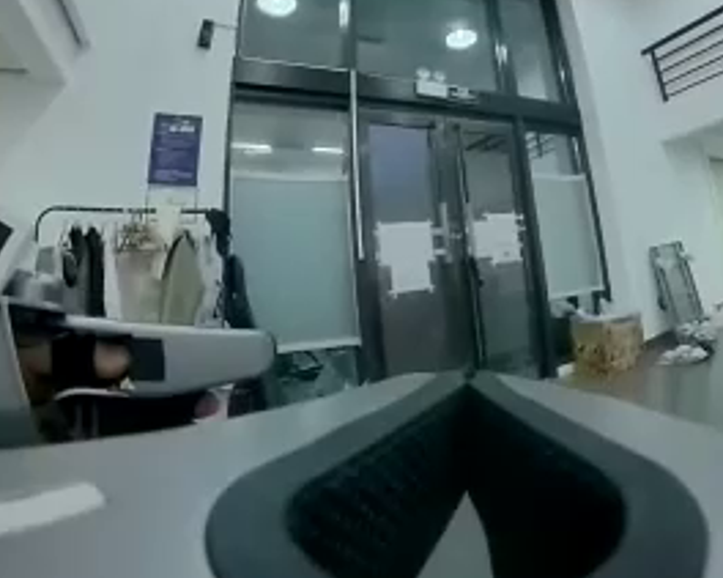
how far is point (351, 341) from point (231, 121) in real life 1846 mm.
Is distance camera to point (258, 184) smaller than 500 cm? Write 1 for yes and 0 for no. 1
